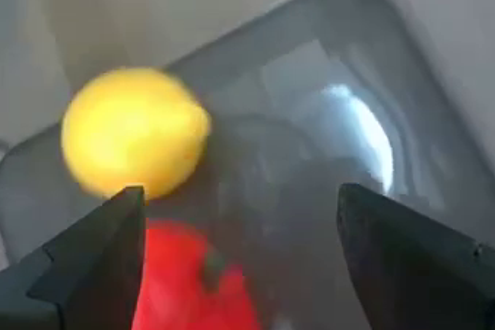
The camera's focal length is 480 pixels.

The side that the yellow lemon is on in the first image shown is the left.
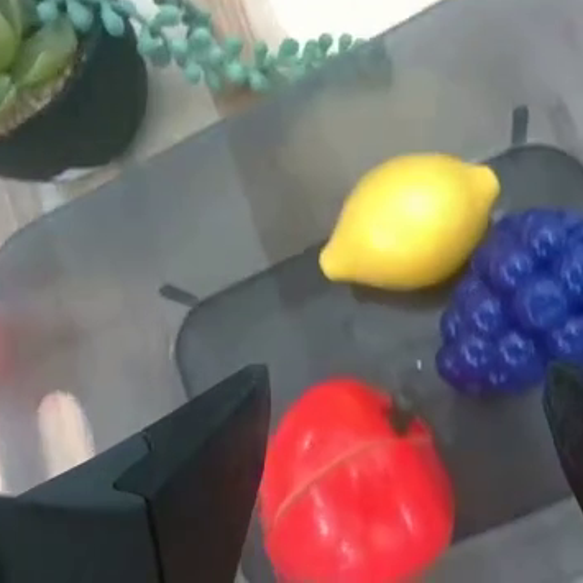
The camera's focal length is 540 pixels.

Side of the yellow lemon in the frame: right.
